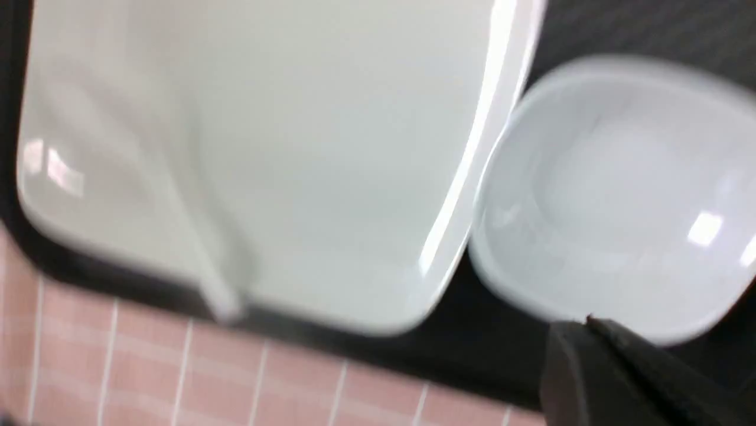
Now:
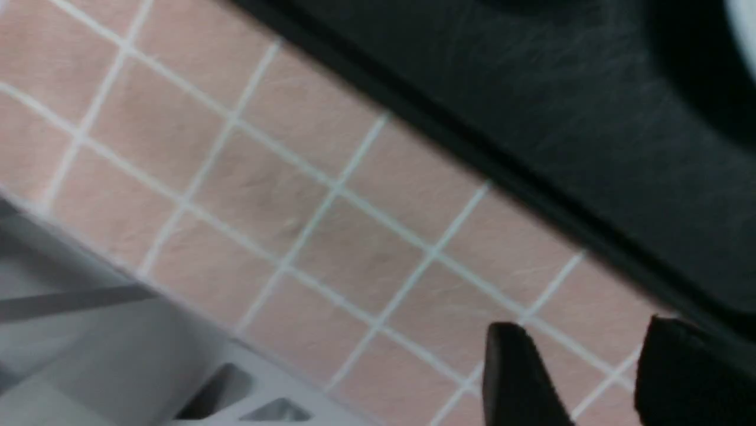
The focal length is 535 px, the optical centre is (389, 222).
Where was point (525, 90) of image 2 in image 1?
[419, 358]
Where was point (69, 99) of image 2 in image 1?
out of view
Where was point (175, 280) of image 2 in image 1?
out of view
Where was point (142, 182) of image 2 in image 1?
out of view
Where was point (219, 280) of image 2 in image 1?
out of view
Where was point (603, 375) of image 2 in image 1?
out of view
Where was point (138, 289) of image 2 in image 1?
out of view
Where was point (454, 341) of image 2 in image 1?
out of view
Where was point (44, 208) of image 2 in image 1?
out of view
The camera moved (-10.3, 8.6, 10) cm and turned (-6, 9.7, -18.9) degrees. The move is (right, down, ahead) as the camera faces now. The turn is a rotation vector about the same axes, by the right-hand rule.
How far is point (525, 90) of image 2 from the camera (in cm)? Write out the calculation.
Same point in image 1: (419, 358)
Lens distortion: small
Without the rotation = (419, 358) rotated by (6, -9.7, 18.9) degrees = (294, 289)
Shift in x = 294 - 525 = -231 px
Pixels from centre = 294 - 389 = -95 px
Depth = (focal length × move right - pixels from centre × move ahead) / shift = (535 × (-10.3) - (-95) × 10) / (-231) = (-5510.5 - (-950)) / (-231) = -4560.5 / (-231) = 19.7 cm
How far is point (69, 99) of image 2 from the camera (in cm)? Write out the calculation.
Same point in image 1: out of view, so can't triangulate
Depth ≈ 21.1 cm
